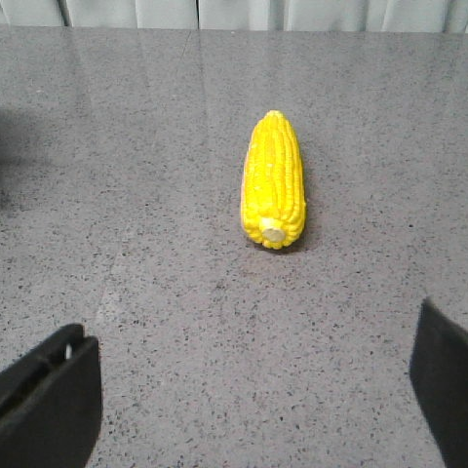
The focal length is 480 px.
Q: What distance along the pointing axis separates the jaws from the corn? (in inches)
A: 9.6 inches
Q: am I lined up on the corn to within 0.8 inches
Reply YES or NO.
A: NO
